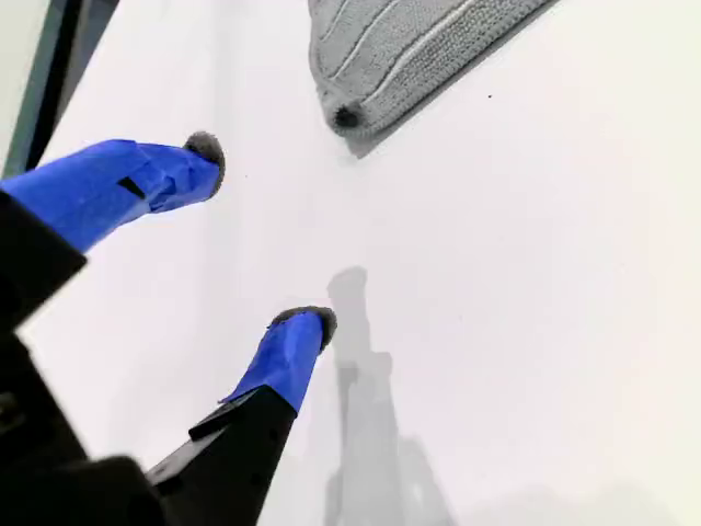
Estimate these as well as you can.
Relative to the camera, point (x=594, y=87) sits at a depth of 13.4 cm.
The distance separating point (x=641, y=263) and point (x=569, y=125) is roughly 4.3 cm.
Looking through the camera, point (x=676, y=75) is about 12.2 cm away.
The picture puts point (x=569, y=125) at a depth of 13.7 cm.
Point (x=594, y=21) sits 13.5 cm from the camera.
Relative to the camera, point (x=524, y=138) sits at a depth of 14.4 cm.
